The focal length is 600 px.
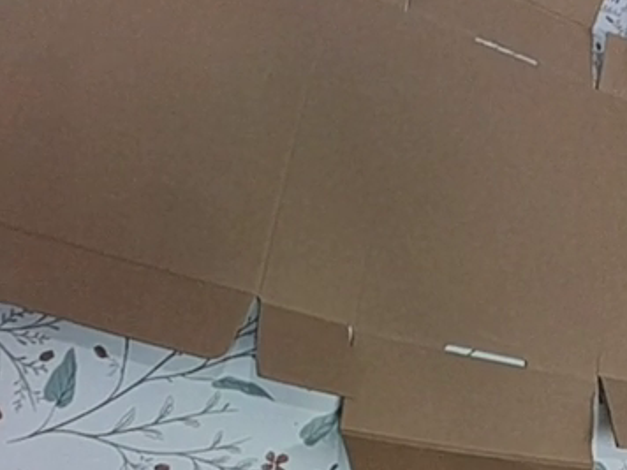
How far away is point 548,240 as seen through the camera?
409 mm

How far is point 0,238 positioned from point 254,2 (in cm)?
24.3

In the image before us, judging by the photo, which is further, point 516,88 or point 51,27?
point 516,88

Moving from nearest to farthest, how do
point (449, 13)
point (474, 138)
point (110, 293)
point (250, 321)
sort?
point (110, 293)
point (250, 321)
point (474, 138)
point (449, 13)

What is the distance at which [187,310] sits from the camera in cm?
31.7

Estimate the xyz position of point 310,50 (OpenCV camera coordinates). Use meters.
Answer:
(-0.003, -0.132, 0.416)

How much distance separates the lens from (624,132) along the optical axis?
468 mm

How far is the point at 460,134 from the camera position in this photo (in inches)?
16.60

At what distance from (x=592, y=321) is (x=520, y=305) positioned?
6.2 centimetres

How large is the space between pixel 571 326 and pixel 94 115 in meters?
0.350

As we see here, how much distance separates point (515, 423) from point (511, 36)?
0.317 meters

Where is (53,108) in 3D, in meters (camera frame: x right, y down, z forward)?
(-0.167, -0.080, 0.356)

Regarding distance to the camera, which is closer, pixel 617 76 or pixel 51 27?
pixel 51 27

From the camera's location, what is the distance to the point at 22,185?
335mm

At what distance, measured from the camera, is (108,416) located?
1.002ft

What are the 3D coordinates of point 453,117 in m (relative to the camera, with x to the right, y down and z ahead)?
(0.102, -0.087, 0.426)

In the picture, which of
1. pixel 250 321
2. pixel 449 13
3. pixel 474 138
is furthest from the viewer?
pixel 449 13

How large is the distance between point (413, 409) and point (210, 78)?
24.9cm

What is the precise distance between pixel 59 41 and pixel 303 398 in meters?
0.284

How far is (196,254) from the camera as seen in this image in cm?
34.7

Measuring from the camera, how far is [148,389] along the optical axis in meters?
0.316

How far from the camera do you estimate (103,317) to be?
29.1 cm

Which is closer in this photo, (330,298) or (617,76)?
(330,298)
